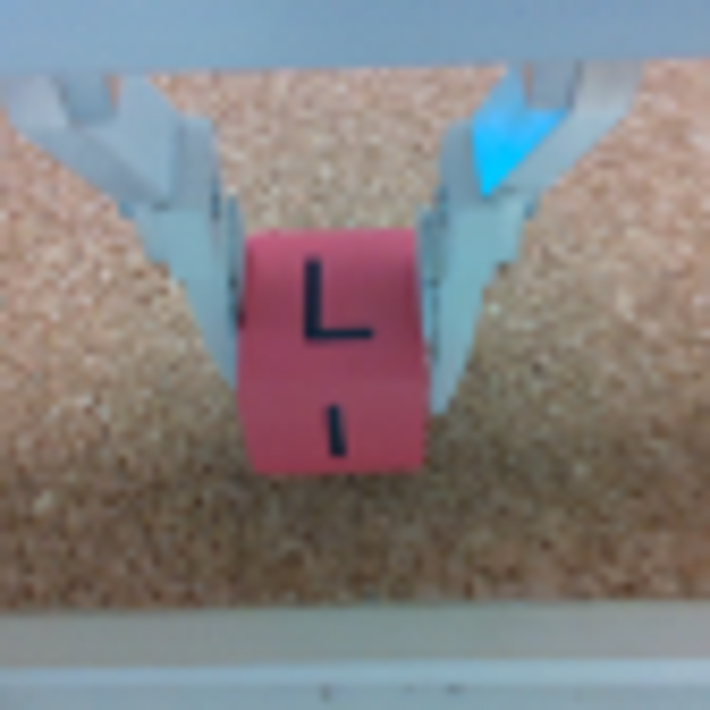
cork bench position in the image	[359, 595]
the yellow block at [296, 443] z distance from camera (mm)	Not found
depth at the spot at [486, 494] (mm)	188
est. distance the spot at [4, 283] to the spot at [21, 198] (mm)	28
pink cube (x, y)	[350, 359]
